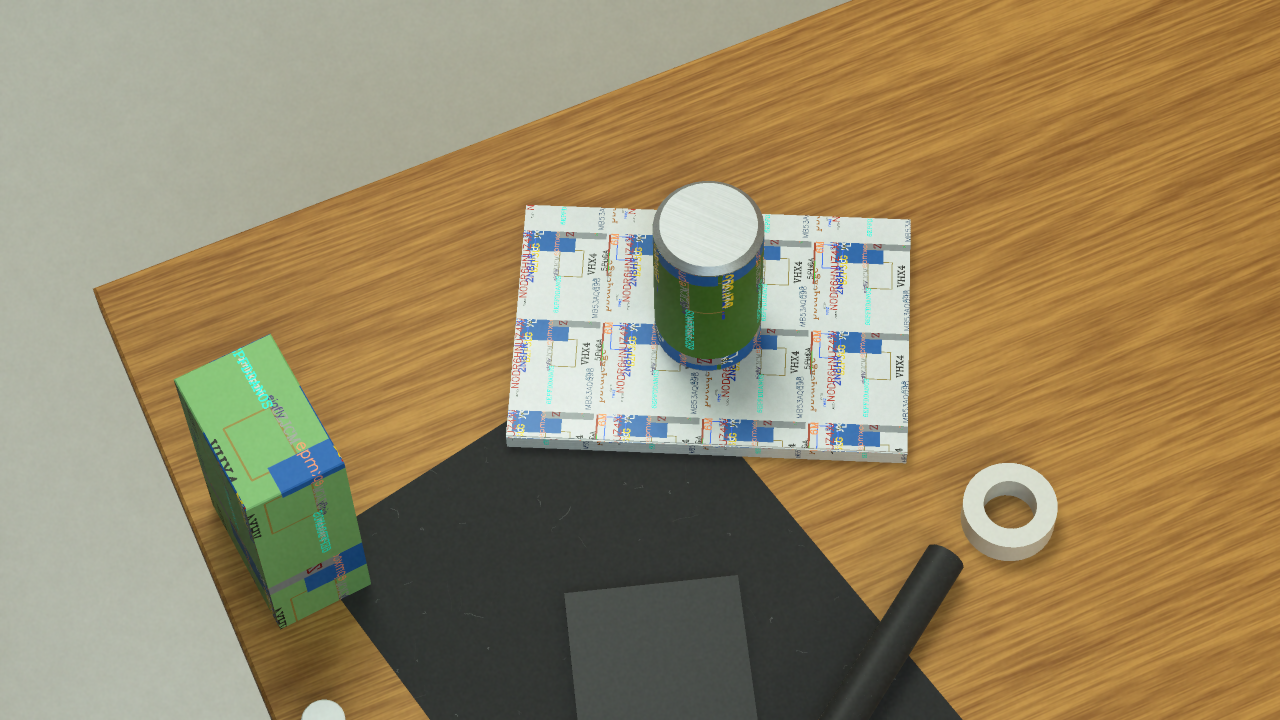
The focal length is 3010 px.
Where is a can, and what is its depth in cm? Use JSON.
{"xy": [708, 275], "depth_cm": 175.6}
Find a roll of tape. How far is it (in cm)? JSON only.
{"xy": [1018, 487], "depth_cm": 181.7}
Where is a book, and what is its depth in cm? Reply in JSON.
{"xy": [754, 406], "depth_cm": 184.7}
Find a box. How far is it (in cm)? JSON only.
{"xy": [275, 480], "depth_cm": 166.3}
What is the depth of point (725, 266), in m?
1.755
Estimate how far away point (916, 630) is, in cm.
176.4
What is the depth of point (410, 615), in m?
1.796
